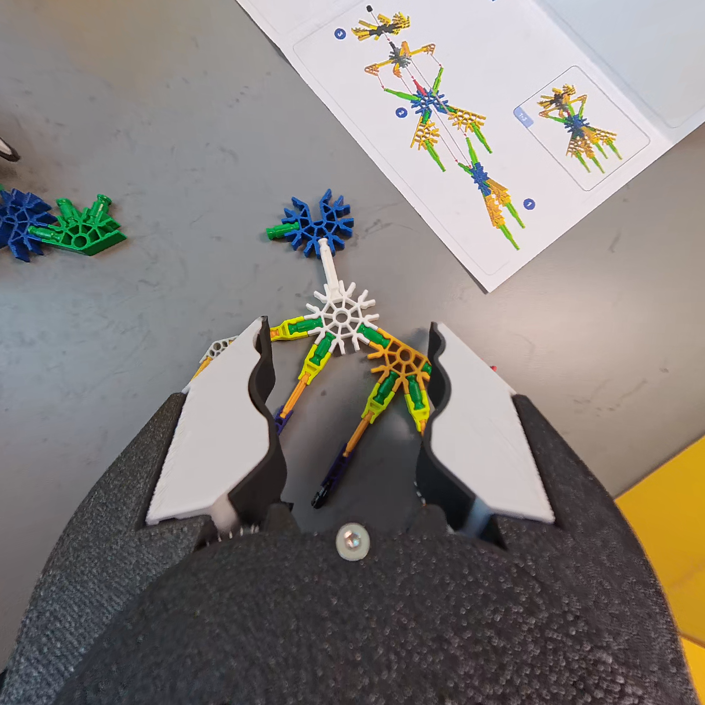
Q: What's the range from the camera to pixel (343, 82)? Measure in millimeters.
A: 174
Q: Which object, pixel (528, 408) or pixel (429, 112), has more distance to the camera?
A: pixel (429, 112)
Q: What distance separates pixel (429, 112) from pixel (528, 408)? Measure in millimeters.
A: 180
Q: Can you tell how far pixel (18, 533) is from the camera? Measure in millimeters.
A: 139
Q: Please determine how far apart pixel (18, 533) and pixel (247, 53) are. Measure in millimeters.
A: 280
